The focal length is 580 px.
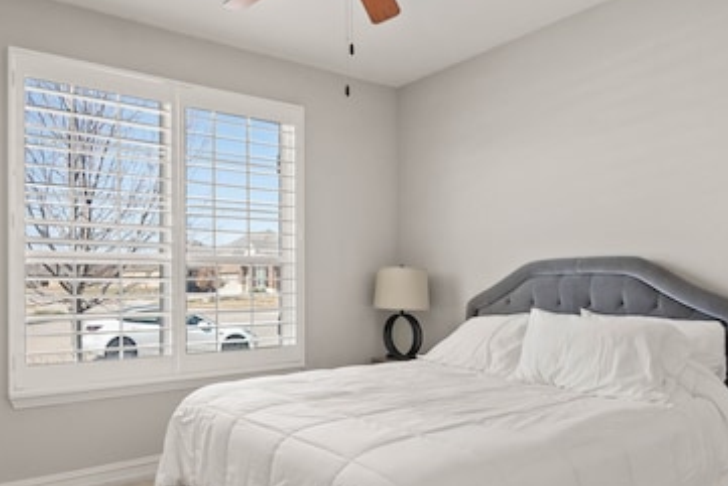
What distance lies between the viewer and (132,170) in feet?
10.7

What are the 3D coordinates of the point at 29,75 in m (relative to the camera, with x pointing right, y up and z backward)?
(-1.79, 0.89, -2.95)

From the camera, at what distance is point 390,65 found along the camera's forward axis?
4.36 m

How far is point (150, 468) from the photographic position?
3.23 metres

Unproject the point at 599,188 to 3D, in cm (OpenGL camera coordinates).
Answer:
(131, 29, -356)

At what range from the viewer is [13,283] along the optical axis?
2.80 m

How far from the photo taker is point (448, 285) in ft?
14.2

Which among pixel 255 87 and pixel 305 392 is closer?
pixel 305 392

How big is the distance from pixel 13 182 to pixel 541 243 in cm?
309

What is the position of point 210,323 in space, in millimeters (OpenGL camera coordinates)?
(-993, -520, -3591)

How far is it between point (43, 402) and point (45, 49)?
1918 millimetres

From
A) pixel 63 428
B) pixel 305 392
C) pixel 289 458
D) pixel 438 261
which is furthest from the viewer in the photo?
pixel 438 261

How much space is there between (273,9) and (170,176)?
113 cm

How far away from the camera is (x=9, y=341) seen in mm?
2770

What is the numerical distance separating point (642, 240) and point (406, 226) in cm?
177

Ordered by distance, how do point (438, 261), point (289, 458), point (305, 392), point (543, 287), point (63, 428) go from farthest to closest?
point (438, 261), point (543, 287), point (63, 428), point (305, 392), point (289, 458)

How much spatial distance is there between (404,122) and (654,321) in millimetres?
2561

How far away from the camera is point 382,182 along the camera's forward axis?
15.4 feet

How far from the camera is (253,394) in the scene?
95.1 inches

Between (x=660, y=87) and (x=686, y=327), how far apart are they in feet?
4.15

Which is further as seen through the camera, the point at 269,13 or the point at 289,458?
the point at 269,13

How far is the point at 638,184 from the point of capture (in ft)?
11.1

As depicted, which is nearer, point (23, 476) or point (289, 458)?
point (289, 458)
